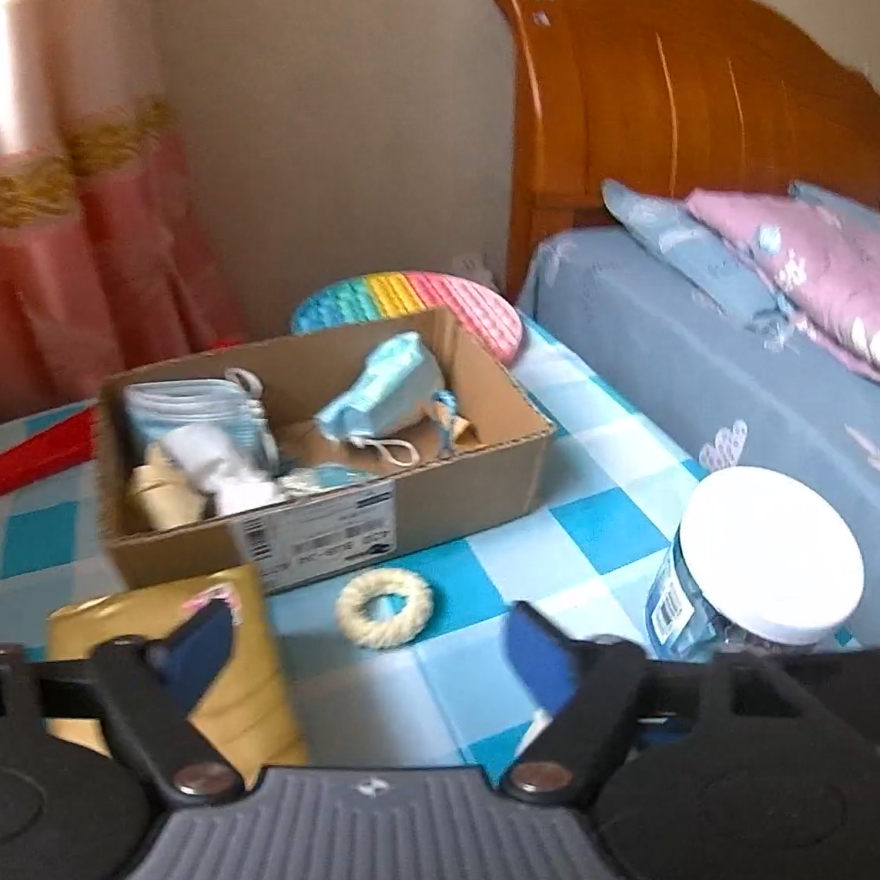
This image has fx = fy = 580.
Query: Seen from the camera, in which direction would pushing the white lid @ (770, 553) sideways never bring it nearer to the face mask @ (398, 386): left or right?
Result: right
Query: Which direction, right or left, would the cream scrunchie need to go to end up on the other side of the white lid as seen by the camera?
Result: right
